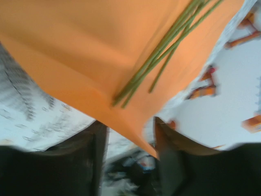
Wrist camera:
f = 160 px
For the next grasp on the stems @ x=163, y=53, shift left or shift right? right
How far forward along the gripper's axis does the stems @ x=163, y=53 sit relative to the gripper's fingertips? 13.3 centimeters
